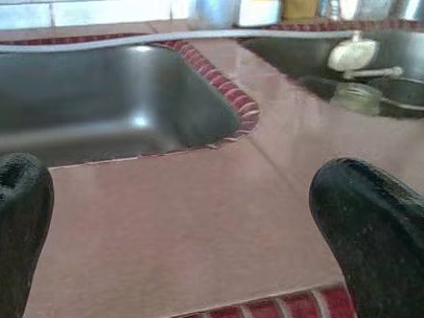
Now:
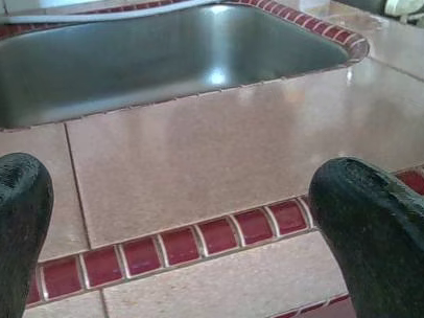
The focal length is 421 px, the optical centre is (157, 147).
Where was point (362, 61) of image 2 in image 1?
[239, 140]
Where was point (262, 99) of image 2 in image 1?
[99, 184]
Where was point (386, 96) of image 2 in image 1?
[235, 195]
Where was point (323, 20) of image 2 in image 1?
[232, 80]
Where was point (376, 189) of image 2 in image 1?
on the gripper
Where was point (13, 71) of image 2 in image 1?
out of view
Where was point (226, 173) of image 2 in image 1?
out of view
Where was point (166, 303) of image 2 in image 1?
out of view
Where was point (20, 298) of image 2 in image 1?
on the gripper
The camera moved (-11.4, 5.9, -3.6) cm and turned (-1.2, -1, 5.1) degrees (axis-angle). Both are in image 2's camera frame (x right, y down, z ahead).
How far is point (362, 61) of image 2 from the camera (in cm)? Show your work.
In image 1: (239, 140)
Lens distortion: small
Corrected for the turn = (239, 140) rotated by (1.2, 1, -5.1) degrees = (245, 124)
Shift in x = 245 - 362 = -117 px
Pixels from centre = 245 - 157 = 88 px
Depth = (focal length * move right - pixels from centre * move ahead) / shift = (421 * (-11.4) - 88 * (-3.6)) / (-117) = (-4799.4 - (-316.8)) / (-117) = -4482.6 / (-117) = 38.3 cm
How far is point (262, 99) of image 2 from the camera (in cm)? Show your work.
In image 1: (99, 184)
Lens distortion: small
Corrected for the turn = (99, 184) rotated by (1.2, 1, -5.1) degrees = (110, 180)
Shift in x = 110 - 262 = -152 px
Pixels from centre = 110 - 157 = -47 px
Depth = (focal length * move right - pixels from centre * move ahead) / shift = (421 * (-11.4) - (-47) * (-3.6)) / (-152) = (-4799.4 - 169.2) / (-152) = -4968.6 / (-152) = 32.7 cm
